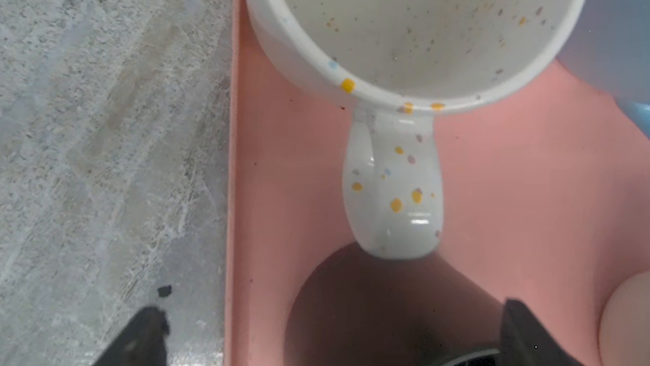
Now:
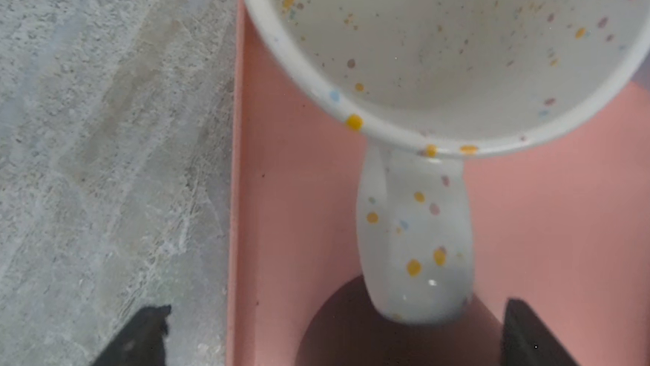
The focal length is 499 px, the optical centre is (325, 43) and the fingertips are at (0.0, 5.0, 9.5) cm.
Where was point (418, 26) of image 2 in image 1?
[390, 28]
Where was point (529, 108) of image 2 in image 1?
[483, 77]
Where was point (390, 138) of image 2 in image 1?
[375, 99]
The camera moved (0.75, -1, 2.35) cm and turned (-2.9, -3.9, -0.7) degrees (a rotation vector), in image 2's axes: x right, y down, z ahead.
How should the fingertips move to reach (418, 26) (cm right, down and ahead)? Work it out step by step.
In image 1: (390, 28)
Lens distortion: small
Without the rotation = (390, 28) rotated by (2.9, 3.9, 0.7) degrees = (425, 3)
Parallax in y = 3 - 26 = -23 px
Pixels from centre = 3 - 43 = -40 px
Depth = (focal length · move down - pixels from centre · move ahead) / parallax = (499 · (-1) - (-40) · 2.35) / (-23) = (-499 - (-94)) / (-23) = -405 / (-23) = 17.6 cm
Right of the camera = (x - centre x) · depth / focal length = (418 - 325) · 17.6 / 499 = 3.3 cm
Down from the camera = (y - centre y) · depth / focal length = (26 - 43) · 17.6 / 499 = -0.6 cm
From the fingertips = (right, down, depth) - fingertips = (3.3, -0.6, 17.6) - (0.0, 5.0, 9.5) = (3.3, -5.6, 8.1) cm
Between the fingers? no
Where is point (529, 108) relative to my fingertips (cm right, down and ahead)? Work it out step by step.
In image 1: (483, 77)
Lens distortion: small
Without the rotation = (483, 77) rotated by (2.9, 3.9, 0.7) degrees = (521, 54)
Parallax in y = 54 - 108 = -54 px
Pixels from centre = 54 - 43 = 11 px
Depth = (focal length · move down - pixels from centre · move ahead) / parallax = (499 · (-1) - 11 · 2.35) / (-54) = (-499 - 25.85) / (-54) = -524.85 / (-54) = 9.7 cm
Right of the camera = (x - centre x) · depth / focal length = (529 - 325) · 9.7 / 499 = 4.0 cm
Down from the camera = (y - centre y) · depth / focal length = (108 - 43) · 9.7 / 499 = 1.3 cm
From the fingertips = (right, down, depth) - fingertips = (4.0, 1.3, 9.7) - (0.0, 5.0, 9.5) = (4.0, -3.7, 0.2) cm
Between the fingers? no
